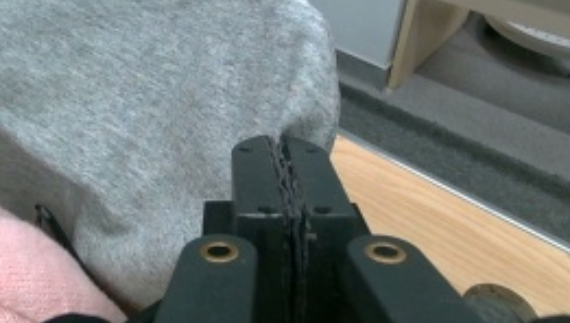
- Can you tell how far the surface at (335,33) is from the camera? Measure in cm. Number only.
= 152.8
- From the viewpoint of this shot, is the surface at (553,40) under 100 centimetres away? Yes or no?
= No
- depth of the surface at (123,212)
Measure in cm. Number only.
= 15.8
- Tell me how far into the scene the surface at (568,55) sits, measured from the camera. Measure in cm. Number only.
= 158.7
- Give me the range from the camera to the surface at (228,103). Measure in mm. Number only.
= 151
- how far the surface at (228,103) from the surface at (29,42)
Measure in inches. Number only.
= 3.3
